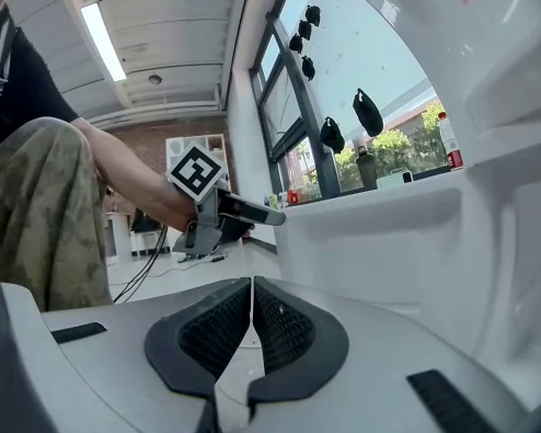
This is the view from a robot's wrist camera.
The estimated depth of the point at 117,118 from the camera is 6.8 feet.
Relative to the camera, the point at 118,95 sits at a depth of 5.7 feet.
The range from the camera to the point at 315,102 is 3.6 feet.
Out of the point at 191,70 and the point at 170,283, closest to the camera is the point at 170,283.
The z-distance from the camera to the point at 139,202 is 0.7 feet.
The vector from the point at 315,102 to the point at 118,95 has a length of 10.7 feet.
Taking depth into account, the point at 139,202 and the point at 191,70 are 10.3 feet apart.
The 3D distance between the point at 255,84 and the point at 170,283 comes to 8.8 feet.
